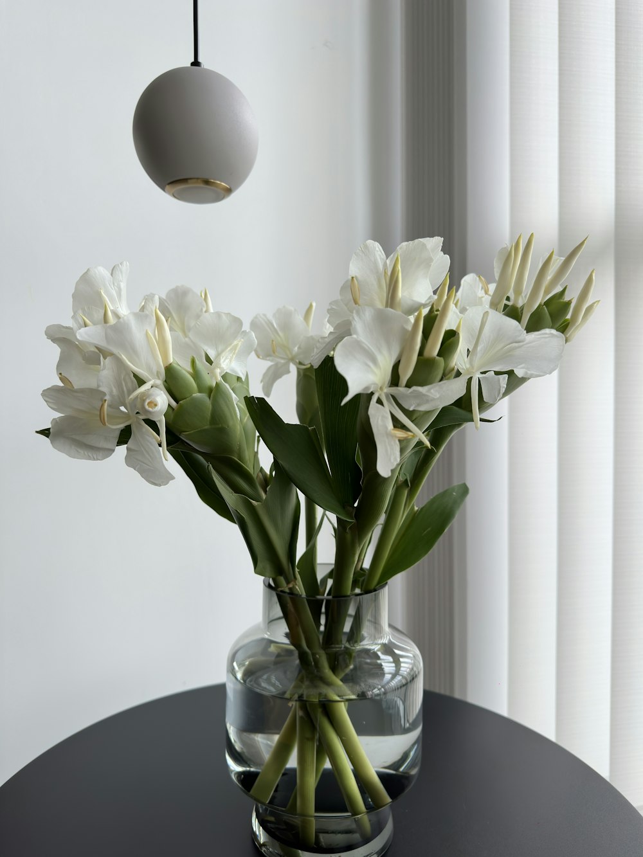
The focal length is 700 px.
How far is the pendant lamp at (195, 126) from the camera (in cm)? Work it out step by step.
Edge pixels: (195, 66), (195, 203)
Actual span ≈ 14.3 cm
Apparent span = 203 − 66 = 137 px
Distance from the camera = focal length × actual span / apparent span = 700 × 14.3 / 137 = 73.1 cm
